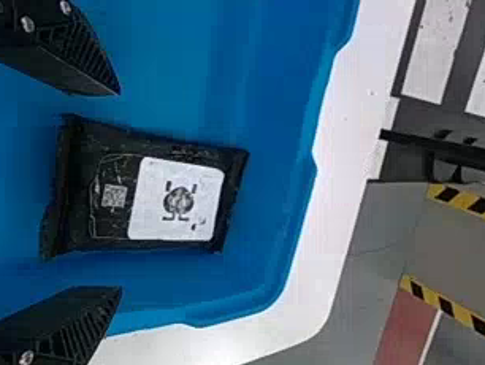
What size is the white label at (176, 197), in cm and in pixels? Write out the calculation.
Actual size: about 5.9 cm
Opposite edges: (169, 240), (182, 162)
Size in pixels = sqrt((182 - 169)^2 + (240 - 162)^2) = 79 px
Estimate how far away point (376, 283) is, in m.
2.11
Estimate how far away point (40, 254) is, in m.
0.22
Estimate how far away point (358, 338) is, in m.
2.21
